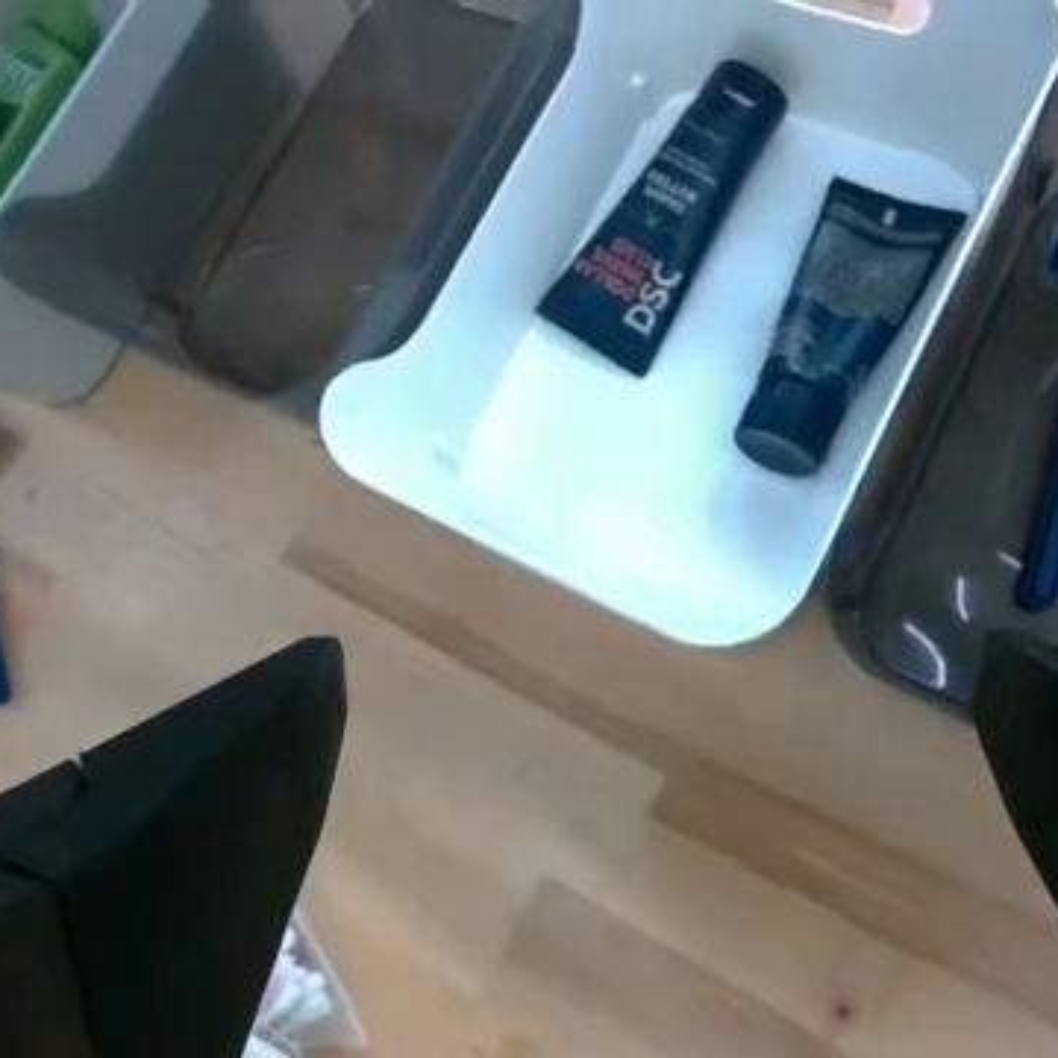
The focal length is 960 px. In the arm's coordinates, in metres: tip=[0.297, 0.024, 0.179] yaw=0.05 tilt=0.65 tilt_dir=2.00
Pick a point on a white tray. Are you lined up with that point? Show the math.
White tray: at (509, 442)
Where the gripper would land, going straight down: (809, 735)
Gap right in the image ~ -0.094 m
Gap up in the image ~ 0.098 m
Image right, in the arm's axes = (cos(yaw), sin(yaw)) = (cos(0.05), sin(0.05)) = (0.999, 0.050)
Image up, in the arm's axes = (-sin(yaw), cos(yaw)) = (-0.050, 0.999)
Move = gap right * image right + gap up * image up = -0.094 * (0.999, 0.050) + 0.098 * (-0.050, 0.999) = (-0.099, 0.093) m
New position = tip + move = (0.297, 0.024) + (-0.099, 0.093) = (0.198, 0.117) m
Distance to move = sqrt((-0.099)**2 + 0.093**2) = 0.136 m
Lined up (within 0.02 m)? 0.136 >= 0.02, so no
